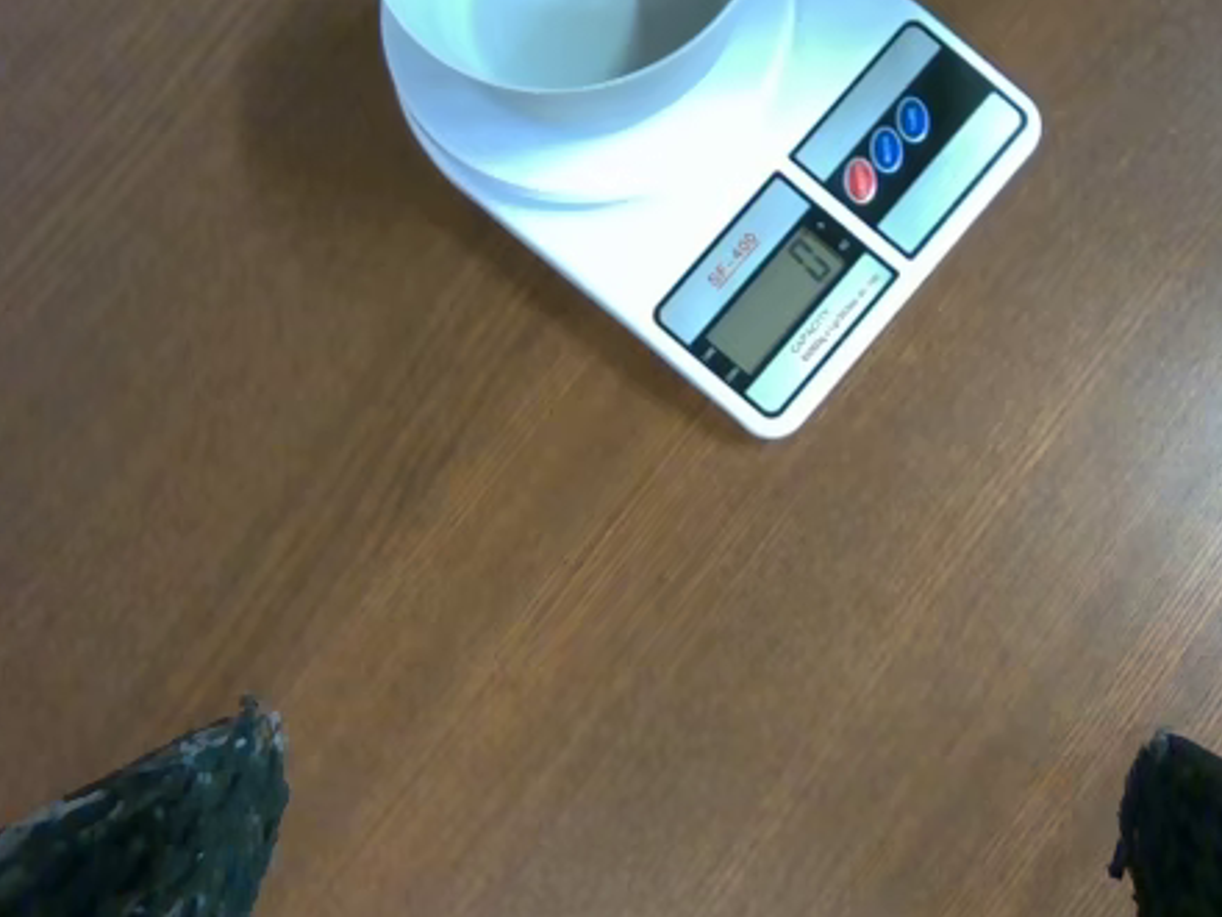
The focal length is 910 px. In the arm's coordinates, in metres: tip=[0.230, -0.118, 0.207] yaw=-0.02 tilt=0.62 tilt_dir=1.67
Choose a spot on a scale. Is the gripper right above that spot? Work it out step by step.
Scale: pixel (751, 218)
Going straight down, the gripper lands at: (768, 660)
Offset right in the picture ~ -0.005 m
Offset up in the picture ~ 0.149 m
Picture right, in the arm's axes = (cos(yaw), sin(yaw)) = (cos(-0.02), sin(-0.02)) = (1.000, -0.020)
Picture up, in the arm's axes = (-sin(yaw), cos(yaw)) = (0.020, 1.000)
Move = offset right * picture right + offset up * picture up = -0.005 * (1.000, -0.020) + 0.149 * (0.020, 1.000) = (-0.002, 0.149) m
New position = tip + move = (0.230, -0.118) + (-0.002, 0.149) = (0.228, 0.031) m
Distance to move = sqrt((-0.002)**2 + 0.149**2) = 0.149 m
Lined up (within 0.02 m)? 0.149 >= 0.02, so no
